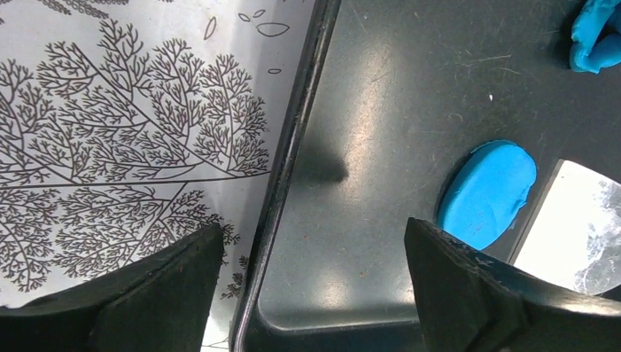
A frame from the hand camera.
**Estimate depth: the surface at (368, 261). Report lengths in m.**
The surface at (368, 261) lies at roughly 0.191 m from the camera.

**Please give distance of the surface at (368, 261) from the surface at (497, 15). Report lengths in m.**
Going straight from the surface at (368, 261) to the surface at (497, 15) covers 0.127 m.

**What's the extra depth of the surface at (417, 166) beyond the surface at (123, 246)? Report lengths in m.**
The camera's distance to the surface at (417, 166) is greater than its distance to the surface at (123, 246) by 0.038 m.

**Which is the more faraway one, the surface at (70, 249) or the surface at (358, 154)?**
Of the surface at (70, 249) and the surface at (358, 154), the more remote from the camera is the surface at (358, 154).

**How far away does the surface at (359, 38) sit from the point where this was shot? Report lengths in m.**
The surface at (359, 38) is at a depth of 0.144 m.

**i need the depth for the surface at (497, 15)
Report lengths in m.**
From the lens, the surface at (497, 15) is about 0.164 m away.

